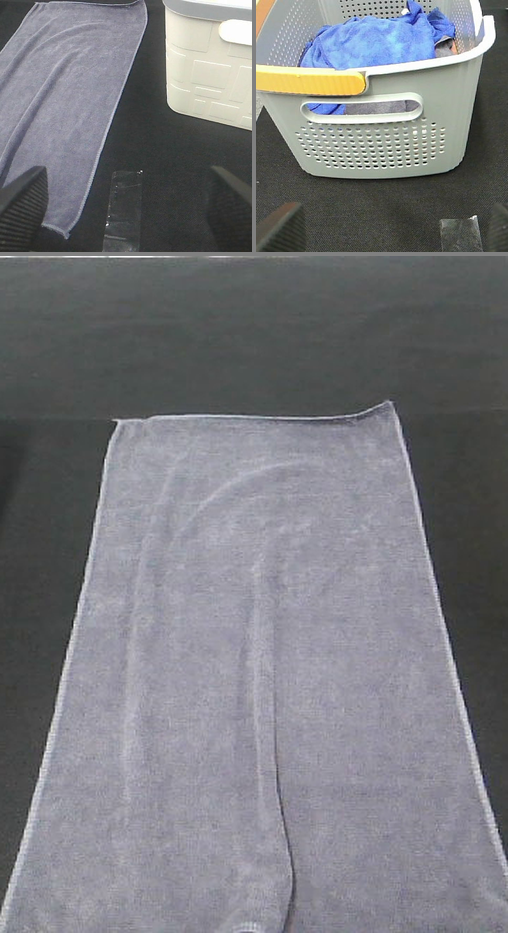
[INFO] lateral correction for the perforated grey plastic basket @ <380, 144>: left
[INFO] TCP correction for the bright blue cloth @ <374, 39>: left: 3 cm, up: 4 cm
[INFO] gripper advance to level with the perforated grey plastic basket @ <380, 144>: 24 cm
